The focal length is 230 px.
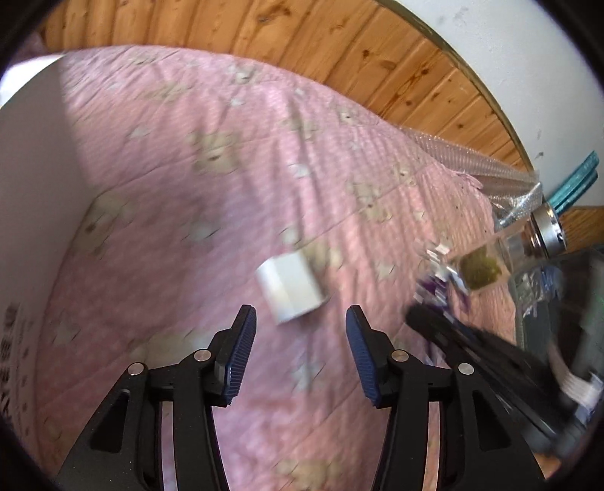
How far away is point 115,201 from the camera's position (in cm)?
13.7

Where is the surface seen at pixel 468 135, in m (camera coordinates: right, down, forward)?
(0.404, -0.274, 0.396)

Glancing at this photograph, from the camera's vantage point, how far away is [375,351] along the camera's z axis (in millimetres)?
78

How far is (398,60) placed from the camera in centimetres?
28.7

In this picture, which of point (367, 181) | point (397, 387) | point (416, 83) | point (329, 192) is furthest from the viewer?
point (416, 83)

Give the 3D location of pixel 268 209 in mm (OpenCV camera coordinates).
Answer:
(-26, -35, 194)

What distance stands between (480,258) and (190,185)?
0.36 m

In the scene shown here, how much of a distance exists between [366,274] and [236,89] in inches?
11.20

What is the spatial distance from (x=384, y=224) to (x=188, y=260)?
0.684 feet

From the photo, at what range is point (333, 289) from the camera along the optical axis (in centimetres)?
18.9

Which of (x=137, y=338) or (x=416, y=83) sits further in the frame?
(x=416, y=83)

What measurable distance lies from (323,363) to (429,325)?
0.08 meters

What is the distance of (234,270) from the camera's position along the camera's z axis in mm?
161

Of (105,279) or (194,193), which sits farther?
(194,193)

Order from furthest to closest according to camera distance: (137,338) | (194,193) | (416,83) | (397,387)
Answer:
(416,83) > (194,193) > (137,338) > (397,387)

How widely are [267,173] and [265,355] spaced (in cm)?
15.7

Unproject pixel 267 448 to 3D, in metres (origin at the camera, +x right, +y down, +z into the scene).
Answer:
(-0.021, 0.134, 0.115)

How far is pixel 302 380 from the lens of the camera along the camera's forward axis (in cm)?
14.7

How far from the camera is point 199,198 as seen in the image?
6.70 inches

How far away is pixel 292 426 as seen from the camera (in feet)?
0.42

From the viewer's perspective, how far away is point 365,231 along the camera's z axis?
9.26 inches

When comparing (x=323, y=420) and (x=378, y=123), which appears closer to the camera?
(x=323, y=420)

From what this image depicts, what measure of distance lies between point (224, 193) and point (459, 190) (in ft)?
1.74
